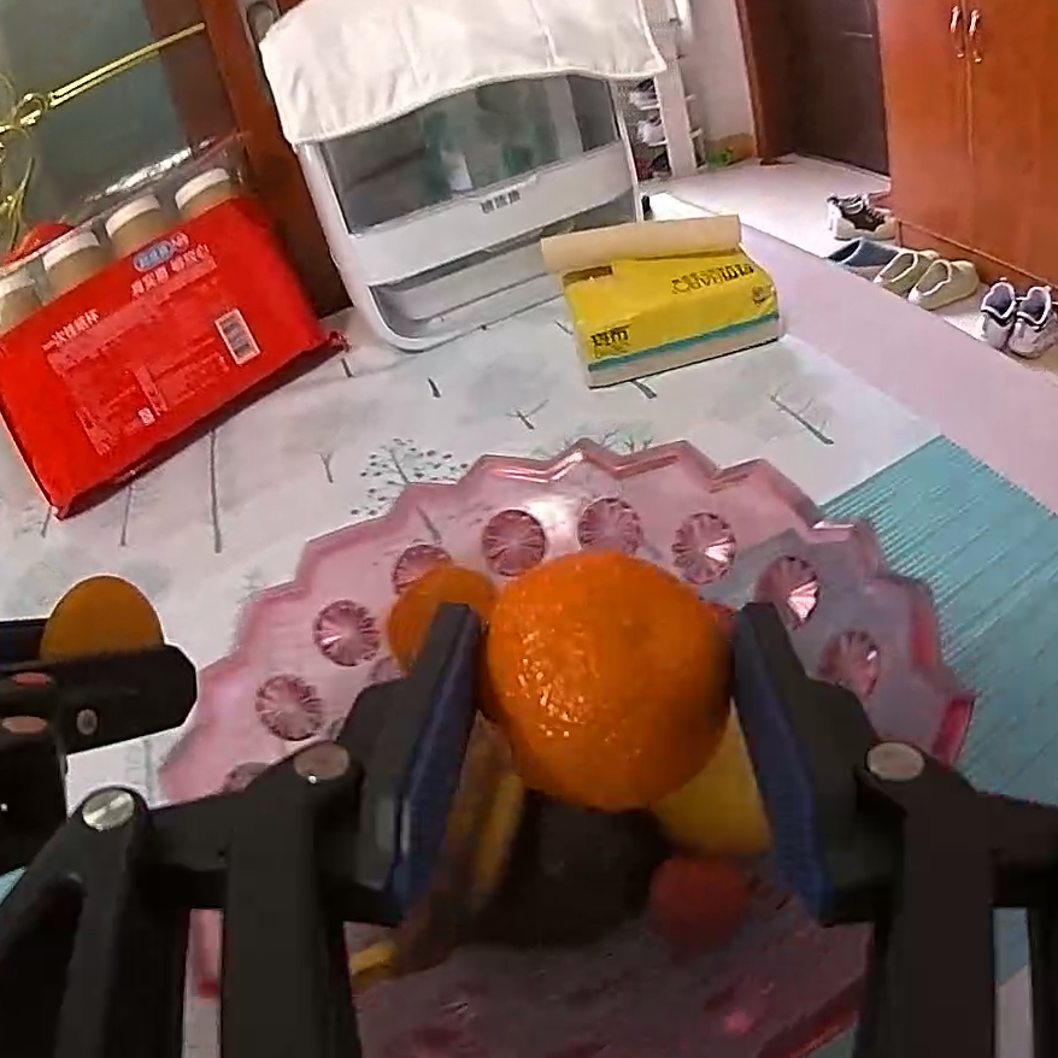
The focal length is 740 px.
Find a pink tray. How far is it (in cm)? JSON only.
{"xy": [572, 1053], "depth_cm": 14.9}
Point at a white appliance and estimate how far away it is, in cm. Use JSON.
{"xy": [445, 101], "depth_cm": 50.9}
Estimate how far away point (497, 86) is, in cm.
51.5
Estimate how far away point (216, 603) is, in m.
0.39
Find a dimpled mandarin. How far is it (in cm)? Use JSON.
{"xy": [605, 662], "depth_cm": 10.0}
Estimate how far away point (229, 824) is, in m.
0.06
